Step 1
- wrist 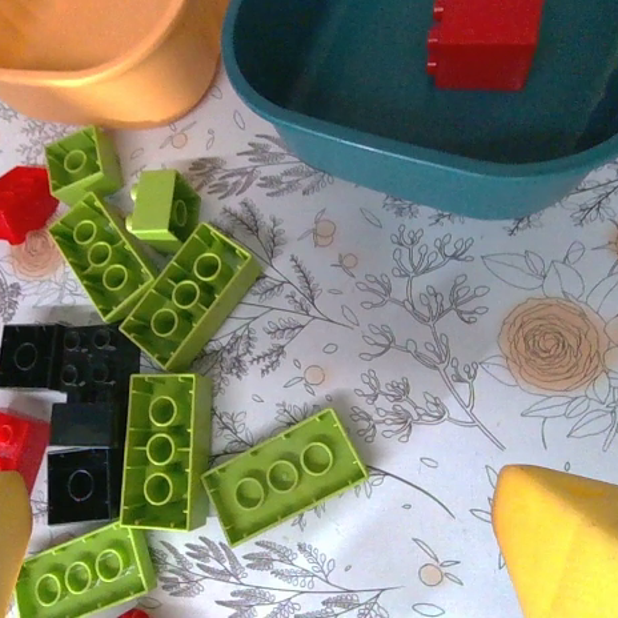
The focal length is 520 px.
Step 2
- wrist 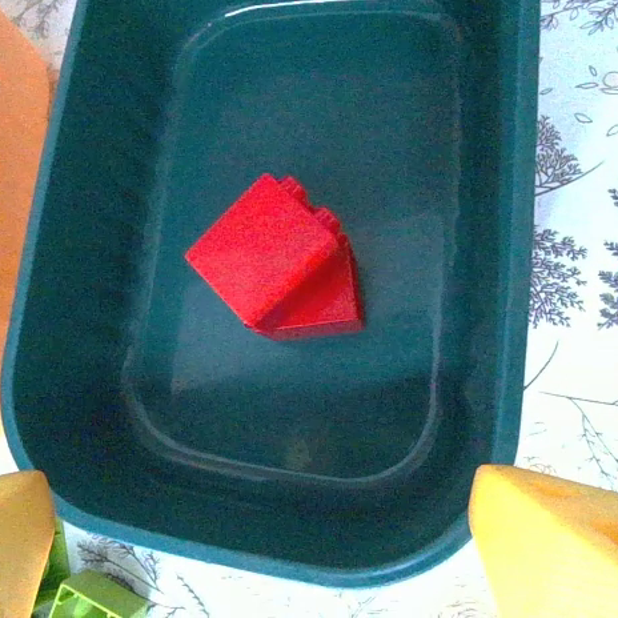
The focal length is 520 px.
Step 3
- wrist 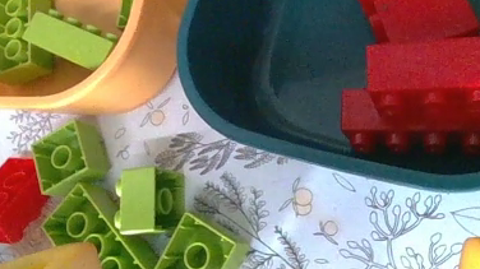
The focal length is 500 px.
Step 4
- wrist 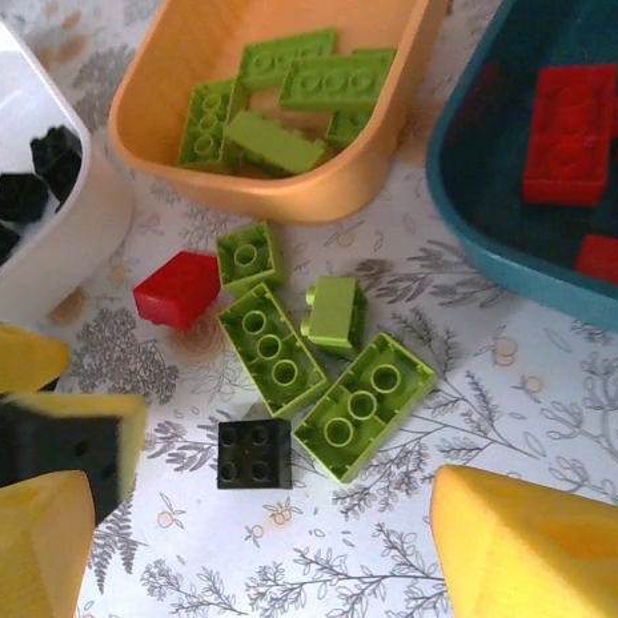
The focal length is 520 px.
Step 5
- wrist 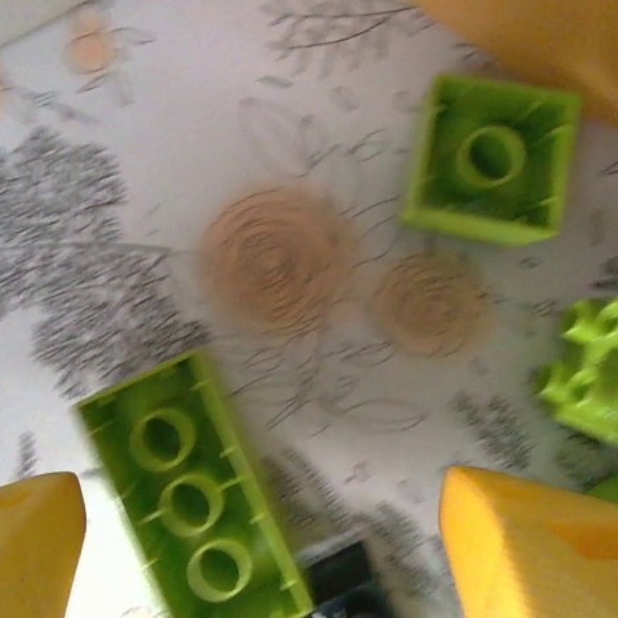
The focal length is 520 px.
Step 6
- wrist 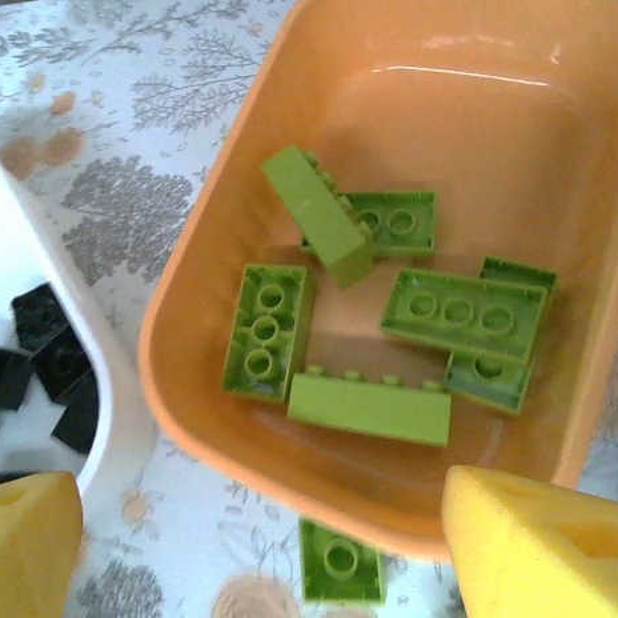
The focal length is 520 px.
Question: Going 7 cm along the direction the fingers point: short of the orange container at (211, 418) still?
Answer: yes

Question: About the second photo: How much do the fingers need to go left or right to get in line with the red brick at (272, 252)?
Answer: 0.5 cm right to line up with the red brick at (272, 252).

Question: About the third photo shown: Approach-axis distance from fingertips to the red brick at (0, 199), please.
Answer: That'd be 15.5 cm.

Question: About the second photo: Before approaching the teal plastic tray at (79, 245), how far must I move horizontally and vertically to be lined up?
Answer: About 7.0 cm left and 0.4 cm up.

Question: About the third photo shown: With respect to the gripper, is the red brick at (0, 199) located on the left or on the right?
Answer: Left, that's it.

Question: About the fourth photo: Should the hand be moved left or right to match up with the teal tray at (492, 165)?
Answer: Right!

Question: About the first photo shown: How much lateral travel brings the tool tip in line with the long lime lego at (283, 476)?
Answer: Estimate: 1.1 cm right.

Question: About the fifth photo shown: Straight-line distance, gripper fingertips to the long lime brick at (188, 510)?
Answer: About 3.6 cm from the long lime brick at (188, 510).

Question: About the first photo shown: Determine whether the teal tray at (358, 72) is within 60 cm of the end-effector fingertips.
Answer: yes

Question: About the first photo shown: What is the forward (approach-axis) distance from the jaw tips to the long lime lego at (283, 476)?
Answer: It's 9.4 cm.

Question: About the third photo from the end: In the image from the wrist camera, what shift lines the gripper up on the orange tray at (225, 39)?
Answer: I'd say 1.9 cm left and 8.3 cm up.

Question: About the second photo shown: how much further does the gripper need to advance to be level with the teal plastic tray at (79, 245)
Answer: Roughly 12.6 cm.

